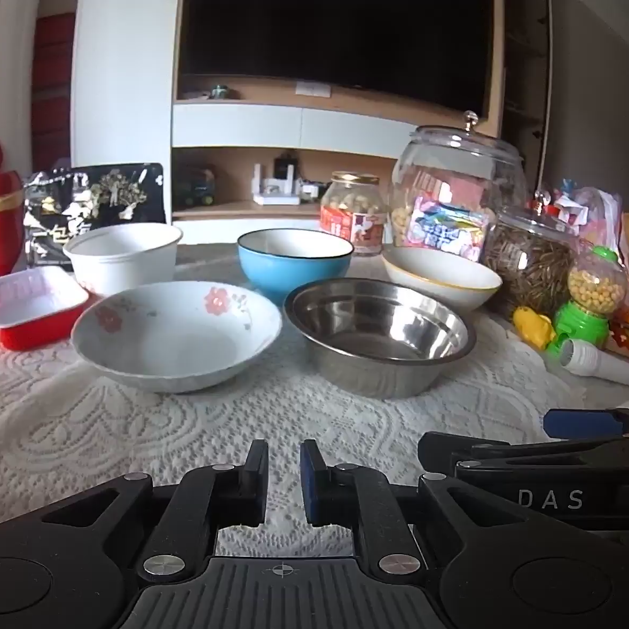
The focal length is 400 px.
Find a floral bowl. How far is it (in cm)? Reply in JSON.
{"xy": [165, 336], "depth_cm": 39.1}
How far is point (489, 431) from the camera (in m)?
0.29
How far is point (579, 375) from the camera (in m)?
0.38
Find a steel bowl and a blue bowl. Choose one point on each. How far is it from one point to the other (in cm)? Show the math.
Steel bowl: pixel (379, 338), depth ~ 40.6 cm
Blue bowl: pixel (281, 261), depth ~ 41.7 cm
Difference across the image ~ 13.1 cm
Depth difference = 41.7 - 40.6 = 1.1 cm
Distance = sqrt(difference across the image**2 + depth difference**2) = sqrt(13.1**2 + 1.1**2) = 13.1 cm
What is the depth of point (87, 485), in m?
0.22
